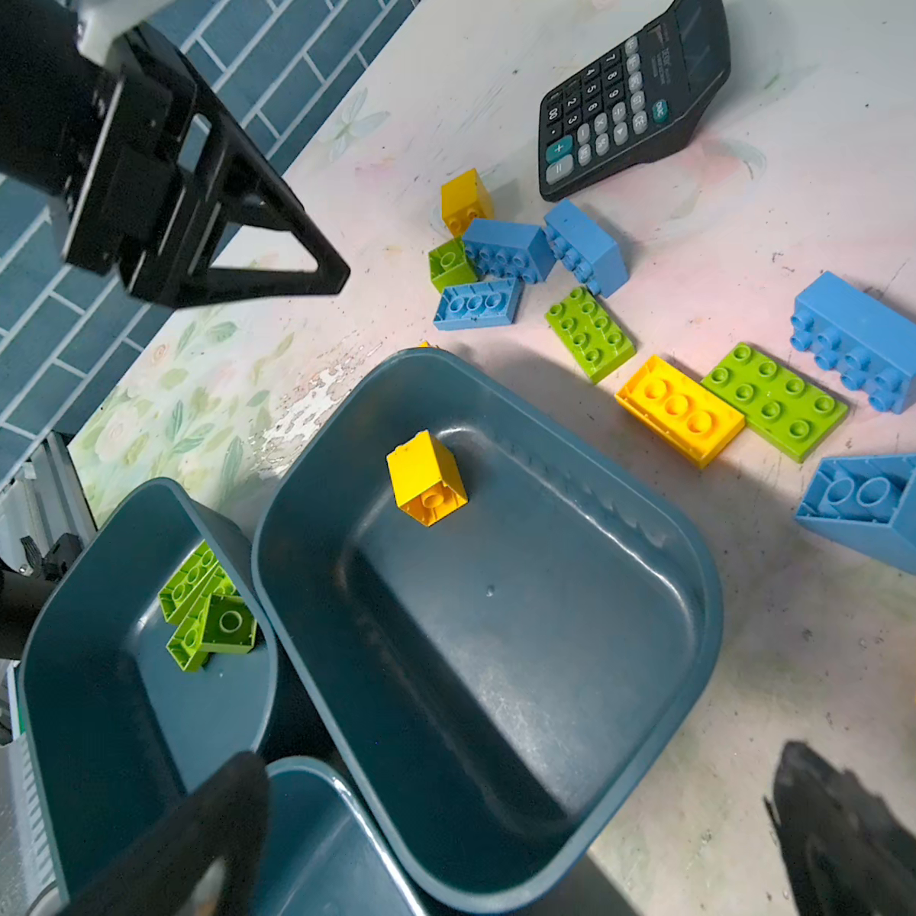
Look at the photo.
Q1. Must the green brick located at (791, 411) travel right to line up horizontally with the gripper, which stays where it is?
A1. Nope.

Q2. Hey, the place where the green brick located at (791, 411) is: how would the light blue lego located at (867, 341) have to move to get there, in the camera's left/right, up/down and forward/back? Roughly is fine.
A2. Left: 2 cm, down: 3 cm and forward: 2 cm.

